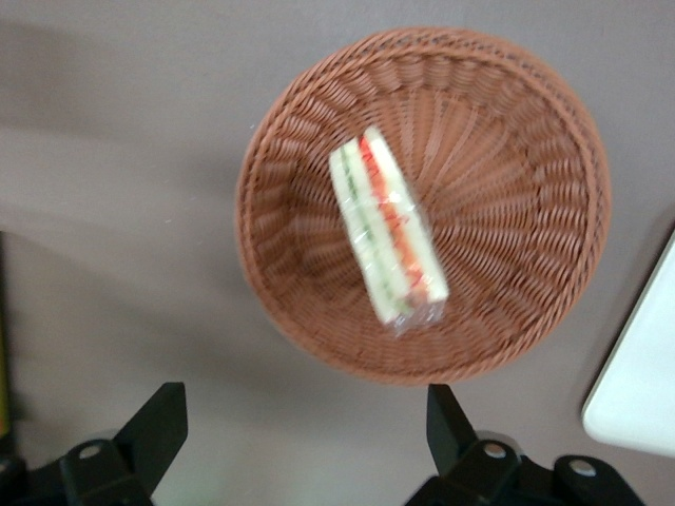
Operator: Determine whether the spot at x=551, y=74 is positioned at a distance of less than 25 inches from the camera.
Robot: Yes.
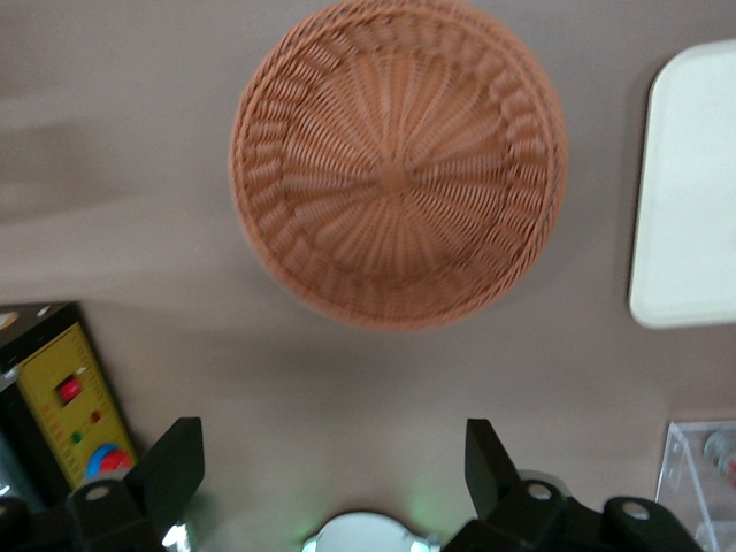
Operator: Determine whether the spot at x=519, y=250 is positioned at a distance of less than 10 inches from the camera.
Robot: No.
